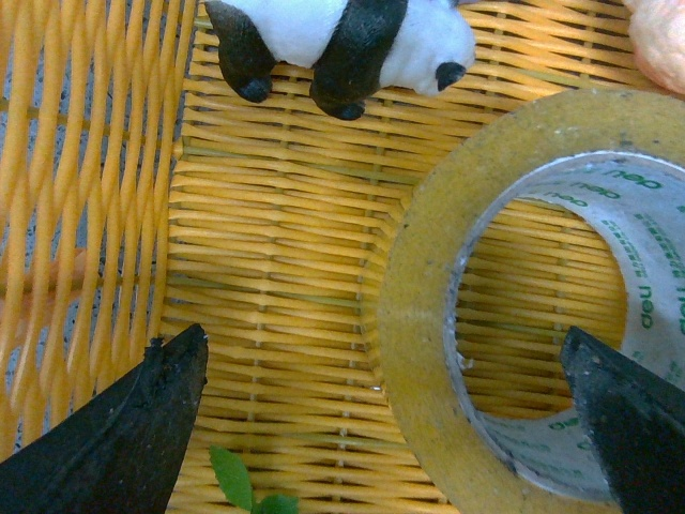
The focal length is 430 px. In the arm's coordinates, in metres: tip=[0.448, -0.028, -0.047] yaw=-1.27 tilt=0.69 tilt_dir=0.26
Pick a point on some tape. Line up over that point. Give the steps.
Tape: at (423, 322)
Where the gripper would land: (385, 341)
Offset right in the image ~ 0.007 m
Offset up in the image ~ 0.004 m
Image right, in the arm's axes = (cos(yaw), sin(yaw)) = (cos(-1.27), sin(-1.27)) = (0.296, -0.955)
Image up, in the arm's axes = (-sin(yaw), cos(yaw)) = (0.955, 0.296)
Move = offset right * image right + offset up * image up = 0.007 * (0.296, -0.955) + 0.004 * (0.955, 0.296) = (0.006, -0.006) m
Target = tip + move = (0.448, -0.028) + (0.006, -0.006) = (0.454, -0.034) m
Distance to move = sqrt(0.006**2 + (-0.006)**2) = 0.008 m
Lined up to begin with (within 0.02 m)? 0.008 < 0.02, so yes
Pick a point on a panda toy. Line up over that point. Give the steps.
Panda toy: at (343, 44)
Where the gripper would land: (385, 341)
Offset right in the image ~ -0.013 m
Offset up in the image ~ 0.073 m
Image right, in the arm's axes = (cos(yaw), sin(yaw)) = (cos(-1.27), sin(-1.27)) = (0.296, -0.955)
Image up, in the arm's axes = (-sin(yaw), cos(yaw)) = (0.955, 0.296)
Move = offset right * image right + offset up * image up = -0.013 * (0.296, -0.955) + 0.073 * (0.955, 0.296) = (0.066, 0.034) m
Target = tip + move = (0.448, -0.028) + (0.066, 0.034) = (0.514, 0.006) m
Distance to move = sqrt(0.066**2 + 0.034**2) = 0.074 m
Lined up to begin with (within 0.02 m)? 0.074 >= 0.02, so no
